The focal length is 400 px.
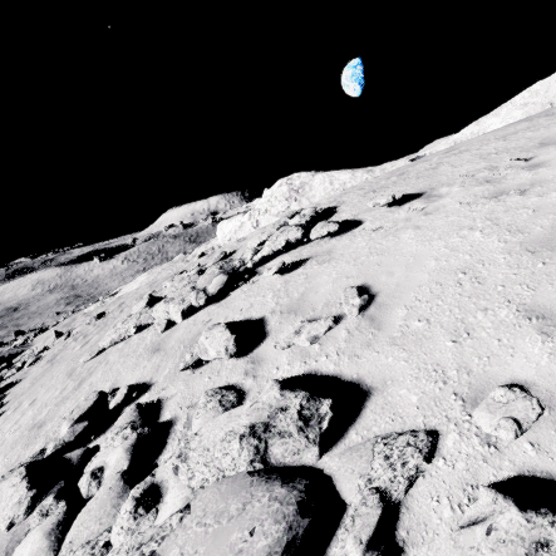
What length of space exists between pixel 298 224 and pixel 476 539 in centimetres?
960

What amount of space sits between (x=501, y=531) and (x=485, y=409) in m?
1.12

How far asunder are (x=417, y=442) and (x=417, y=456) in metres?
0.13

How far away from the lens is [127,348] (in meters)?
11.0

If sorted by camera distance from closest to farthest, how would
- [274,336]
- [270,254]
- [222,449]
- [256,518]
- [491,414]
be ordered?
[491,414]
[256,518]
[222,449]
[274,336]
[270,254]

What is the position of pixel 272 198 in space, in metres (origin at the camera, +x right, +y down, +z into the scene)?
(-0.16, -3.94, 19.63)

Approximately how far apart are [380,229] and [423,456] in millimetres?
5347

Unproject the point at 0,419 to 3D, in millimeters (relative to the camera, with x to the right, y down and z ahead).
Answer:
(-7461, 3794, 12215)

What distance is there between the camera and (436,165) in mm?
10560

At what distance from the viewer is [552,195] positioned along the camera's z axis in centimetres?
546

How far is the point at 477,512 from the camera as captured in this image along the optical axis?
287 centimetres

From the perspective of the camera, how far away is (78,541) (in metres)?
5.02

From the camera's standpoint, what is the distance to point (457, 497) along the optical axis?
3193mm

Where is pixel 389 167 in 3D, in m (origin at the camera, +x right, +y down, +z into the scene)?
(4.73, -4.65, 16.11)

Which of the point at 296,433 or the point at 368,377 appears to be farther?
the point at 368,377

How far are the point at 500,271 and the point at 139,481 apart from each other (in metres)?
5.44

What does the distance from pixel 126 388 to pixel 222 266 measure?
14.2 ft

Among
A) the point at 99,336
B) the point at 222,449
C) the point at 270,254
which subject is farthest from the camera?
the point at 99,336

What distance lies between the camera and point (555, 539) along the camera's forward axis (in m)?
2.42

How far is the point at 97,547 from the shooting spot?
474 cm

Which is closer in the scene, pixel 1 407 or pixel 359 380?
pixel 359 380

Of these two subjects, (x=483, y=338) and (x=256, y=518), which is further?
(x=483, y=338)

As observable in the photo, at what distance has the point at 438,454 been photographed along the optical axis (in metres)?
3.55
